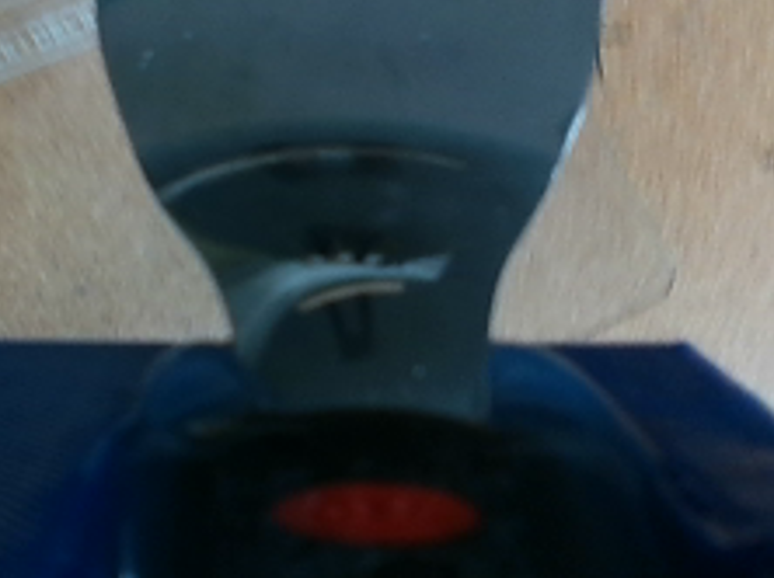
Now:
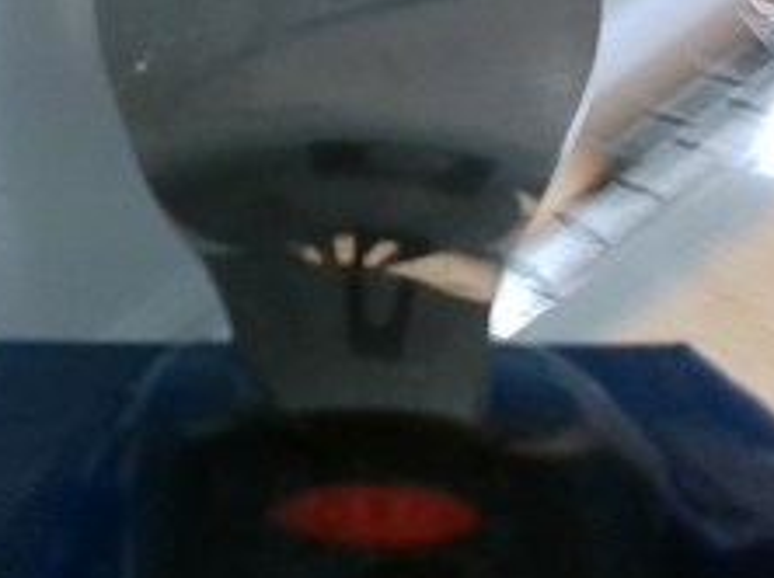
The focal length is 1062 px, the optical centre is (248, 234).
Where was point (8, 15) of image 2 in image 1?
out of view
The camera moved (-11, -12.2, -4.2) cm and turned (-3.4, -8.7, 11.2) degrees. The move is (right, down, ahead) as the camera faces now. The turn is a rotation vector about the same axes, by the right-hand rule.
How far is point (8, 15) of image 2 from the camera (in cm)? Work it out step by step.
In image 1: out of view, so can't triangulate
Depth by eye ≈ 15.4 cm
